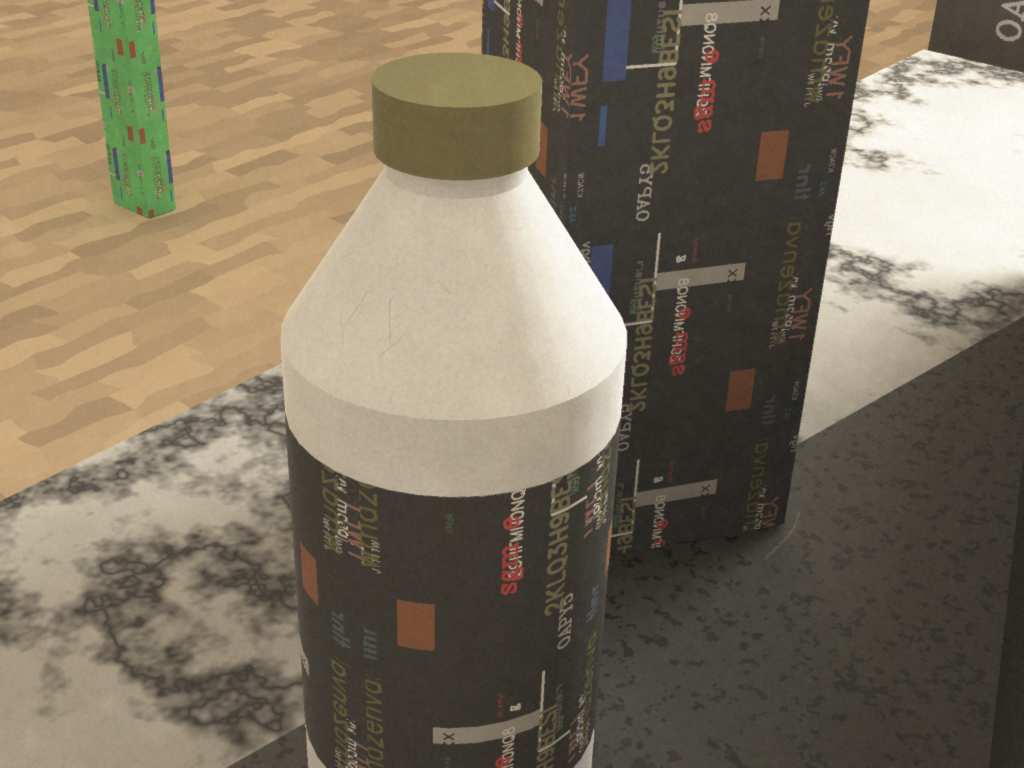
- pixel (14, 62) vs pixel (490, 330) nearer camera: Pixel (490, 330)
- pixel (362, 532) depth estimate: 10.0 inches
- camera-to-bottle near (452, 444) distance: 9.4 inches
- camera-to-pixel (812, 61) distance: 12.9 inches
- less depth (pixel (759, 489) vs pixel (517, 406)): Pixel (517, 406)
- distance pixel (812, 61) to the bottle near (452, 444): 5.9 inches
